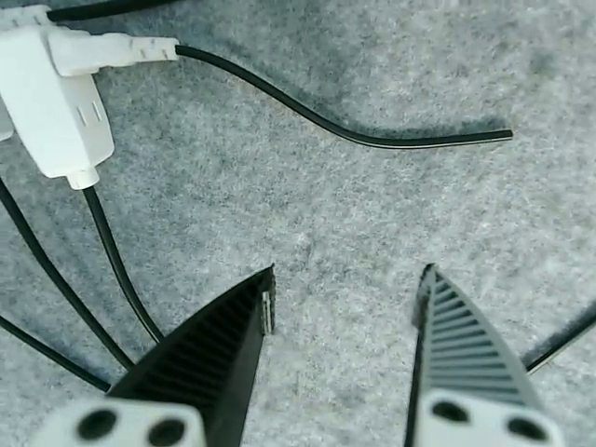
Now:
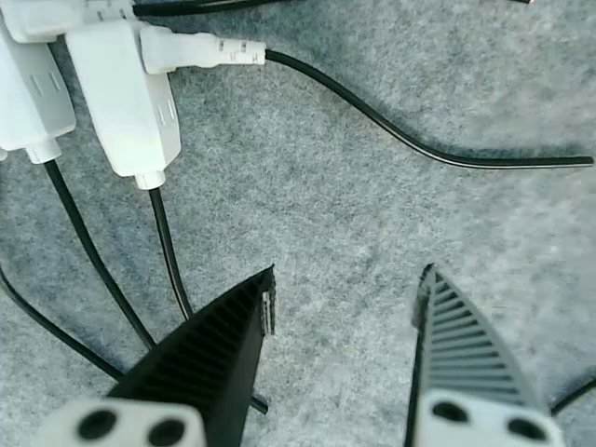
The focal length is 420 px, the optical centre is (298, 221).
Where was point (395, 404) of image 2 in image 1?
[352, 389]
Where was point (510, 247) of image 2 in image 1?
[444, 225]
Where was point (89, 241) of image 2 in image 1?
[37, 245]
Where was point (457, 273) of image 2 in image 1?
[394, 254]
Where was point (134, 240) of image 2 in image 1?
[82, 241]
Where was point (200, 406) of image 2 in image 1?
on the gripper
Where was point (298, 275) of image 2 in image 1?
[242, 266]
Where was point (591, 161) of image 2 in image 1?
[511, 134]
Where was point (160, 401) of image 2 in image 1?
on the gripper
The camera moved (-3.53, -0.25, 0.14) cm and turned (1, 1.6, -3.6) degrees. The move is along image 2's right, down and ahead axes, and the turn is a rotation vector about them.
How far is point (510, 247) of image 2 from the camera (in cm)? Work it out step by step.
Same point in image 1: (444, 225)
Lens distortion: small
Corrected for the turn = (444, 225) rotated by (-1, -1.6, 3.6) degrees = (430, 241)
Disparity in x = 430 - 510 = -80 px
Pixels from centre = 430 - 298 = 132 px
Depth = (focal length · move right - pixels from centre · move ahead) / disparity = (420 · (-3.53) - 132 · 0.14) / (-80) = (-1482.6 - 18.48) / (-80) = -1501.08 / (-80) = 18.8 cm
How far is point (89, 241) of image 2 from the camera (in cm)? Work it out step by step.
Same point in image 1: (37, 245)
Lens distortion: small
Corrected for the turn = (37, 245) rotated by (-1, -1.6, 3.6) degrees = (19, 236)
Disparity in x = 19 - 89 = -70 px
Pixels from centre = 19 - 298 = -279 px
Depth = (focal length · move right - pixels from centre · move ahead) / disparity = (420 · (-3.53) - (-279) · 0.14) / (-70) = (-1482.6 - (-39.06)) / (-70) = -1443.54 / (-70) = 20.6 cm
